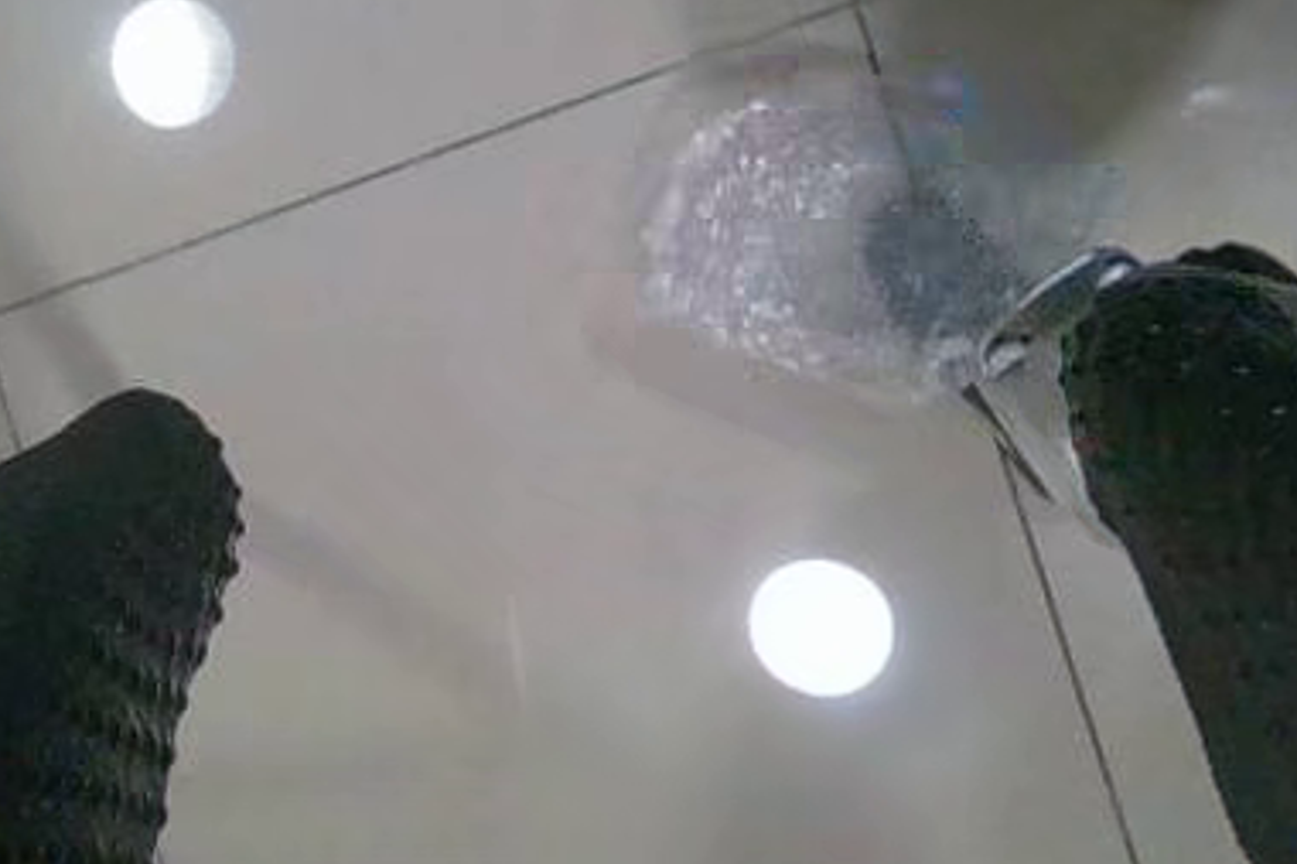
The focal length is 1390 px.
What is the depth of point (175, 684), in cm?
9.3
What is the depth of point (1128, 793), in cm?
73.7
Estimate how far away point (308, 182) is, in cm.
78.1
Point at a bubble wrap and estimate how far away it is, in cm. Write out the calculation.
Position in the image: (841, 227)
Edges: (799, 370), (932, 89)
Size in the image = sqrt((932 - 799)^2 + (370 - 89)^2) = 311 px
Actual size: about 16.2 cm
Distance = focal length * actual size / size in the image = 1390 * 16.2 / 311 = 72.4 cm
